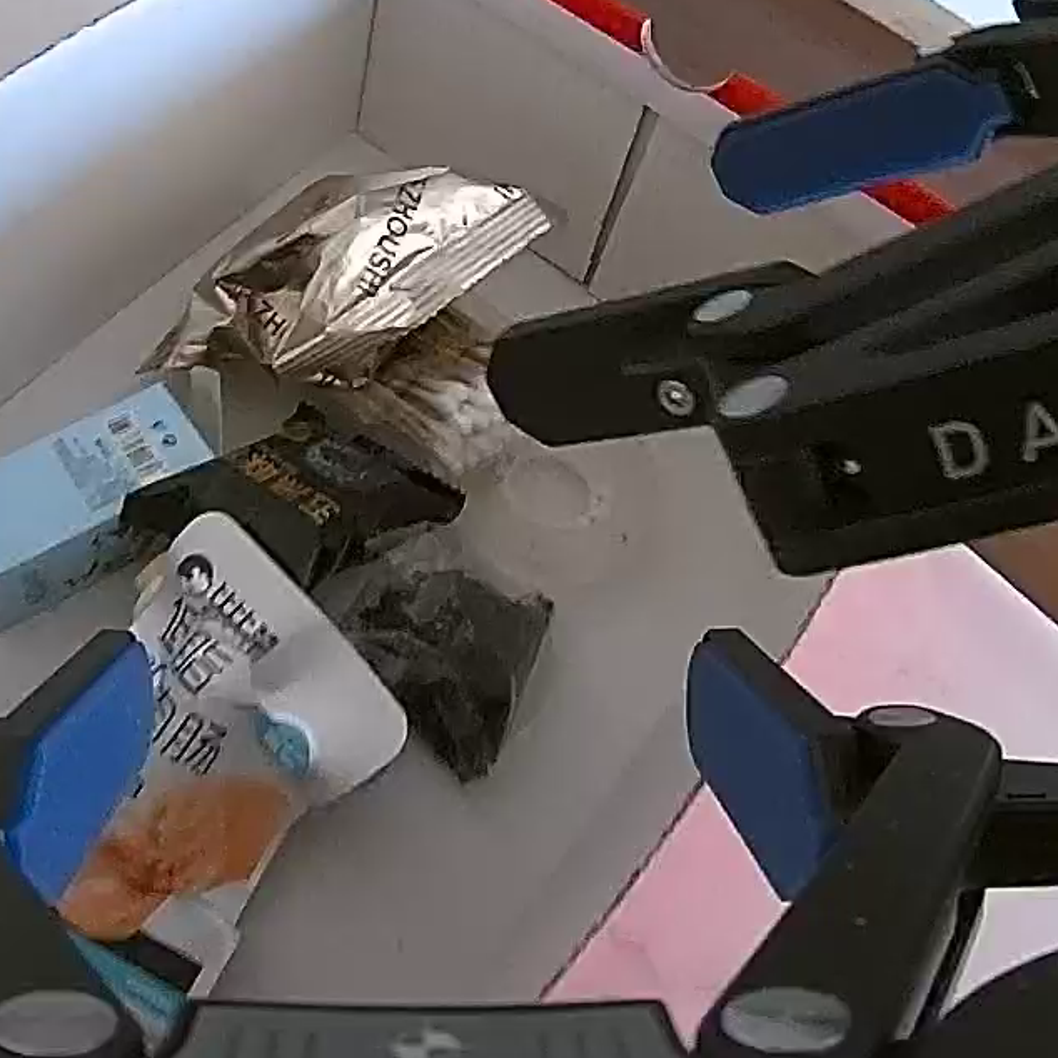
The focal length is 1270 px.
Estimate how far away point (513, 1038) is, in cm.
6.1
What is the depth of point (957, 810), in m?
0.083
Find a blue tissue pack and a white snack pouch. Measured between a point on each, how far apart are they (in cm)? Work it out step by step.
Blue tissue pack: pixel (30, 521), depth ≈ 29.8 cm
White snack pouch: pixel (271, 716), depth ≈ 26.9 cm
Gap across the image ≈ 7.3 cm
Depth gap = 29.8 - 26.9 = 2.9 cm
Distance = √(gap across the image² + depth gap²) = √(7.3² + 2.9²) = 7.9 cm
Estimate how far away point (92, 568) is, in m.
0.314
